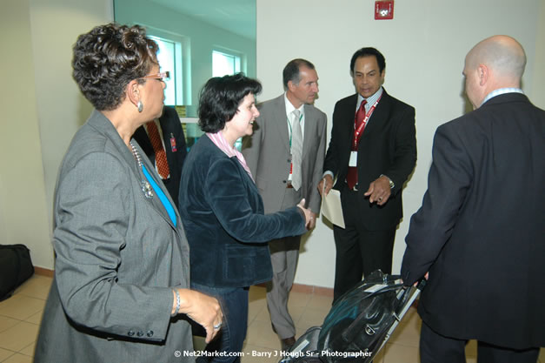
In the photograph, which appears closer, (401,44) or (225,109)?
(225,109)

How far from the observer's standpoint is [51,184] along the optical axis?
3.44m

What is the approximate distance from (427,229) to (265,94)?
7.19ft

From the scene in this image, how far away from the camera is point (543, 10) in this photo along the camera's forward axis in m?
2.47

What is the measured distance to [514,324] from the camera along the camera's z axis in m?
1.38

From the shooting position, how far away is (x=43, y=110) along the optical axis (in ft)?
10.9

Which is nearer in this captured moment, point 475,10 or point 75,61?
point 75,61

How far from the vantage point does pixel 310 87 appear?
2533mm

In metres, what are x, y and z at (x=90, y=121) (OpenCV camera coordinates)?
(-0.54, -0.18, 1.01)

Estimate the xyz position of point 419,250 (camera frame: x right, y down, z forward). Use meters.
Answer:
(0.62, 0.29, 1.45)

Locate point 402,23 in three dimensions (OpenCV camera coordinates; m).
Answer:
(1.06, -1.29, 2.80)

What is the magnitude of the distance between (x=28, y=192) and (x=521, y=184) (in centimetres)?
412

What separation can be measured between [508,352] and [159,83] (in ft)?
5.86

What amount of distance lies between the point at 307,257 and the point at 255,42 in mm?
2142

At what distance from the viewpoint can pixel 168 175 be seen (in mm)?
2518

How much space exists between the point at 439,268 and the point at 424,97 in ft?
5.90

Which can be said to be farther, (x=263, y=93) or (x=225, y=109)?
(x=263, y=93)

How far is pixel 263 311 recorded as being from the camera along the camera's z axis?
9.98 ft

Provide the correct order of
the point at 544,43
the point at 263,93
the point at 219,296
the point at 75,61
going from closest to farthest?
the point at 75,61 < the point at 219,296 < the point at 544,43 < the point at 263,93

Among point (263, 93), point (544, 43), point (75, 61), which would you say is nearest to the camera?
point (75, 61)

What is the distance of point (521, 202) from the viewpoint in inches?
52.0

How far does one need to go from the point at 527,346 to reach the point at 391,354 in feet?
3.94

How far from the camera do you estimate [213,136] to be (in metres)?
1.54
